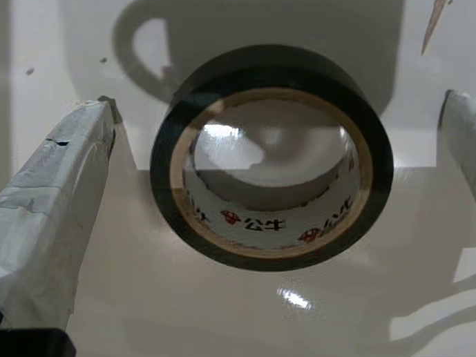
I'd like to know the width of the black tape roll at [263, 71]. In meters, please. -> 0.07 meters
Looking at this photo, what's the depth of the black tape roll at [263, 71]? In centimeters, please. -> 12 centimeters
